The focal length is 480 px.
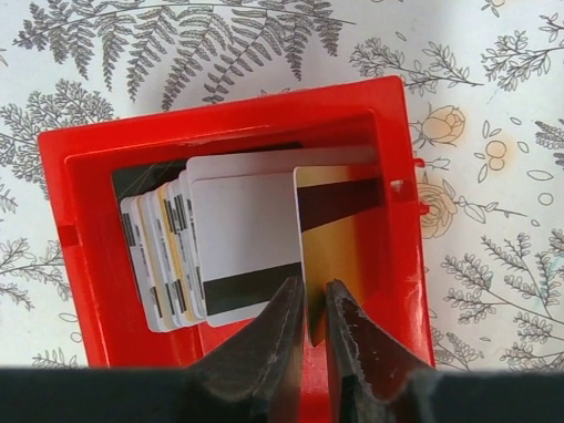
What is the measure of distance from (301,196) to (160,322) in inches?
3.26

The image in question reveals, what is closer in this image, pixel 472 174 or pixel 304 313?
pixel 304 313

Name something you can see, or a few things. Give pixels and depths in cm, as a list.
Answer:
- gold card (337,230): 14.8 cm
- red bin (92,247): 17.1 cm

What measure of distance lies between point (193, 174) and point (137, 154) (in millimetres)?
25

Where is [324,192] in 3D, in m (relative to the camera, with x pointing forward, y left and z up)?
(0.146, -0.013, 0.006)

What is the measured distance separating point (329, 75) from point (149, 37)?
3.43 inches

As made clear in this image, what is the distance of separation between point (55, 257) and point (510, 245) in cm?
22.6

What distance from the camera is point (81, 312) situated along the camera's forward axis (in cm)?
17.1

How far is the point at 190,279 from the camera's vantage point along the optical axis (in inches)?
6.71

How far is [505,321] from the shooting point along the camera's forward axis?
0.220 metres

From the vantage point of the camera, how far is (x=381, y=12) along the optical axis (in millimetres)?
213

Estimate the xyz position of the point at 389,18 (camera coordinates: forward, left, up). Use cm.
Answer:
(21.2, -4.8, 8.6)

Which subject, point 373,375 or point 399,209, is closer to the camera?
point 373,375

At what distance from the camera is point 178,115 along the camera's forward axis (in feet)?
0.529

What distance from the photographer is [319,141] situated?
0.566 feet

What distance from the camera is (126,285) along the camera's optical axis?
184mm

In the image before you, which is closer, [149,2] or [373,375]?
[373,375]

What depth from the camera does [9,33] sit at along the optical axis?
0.244m
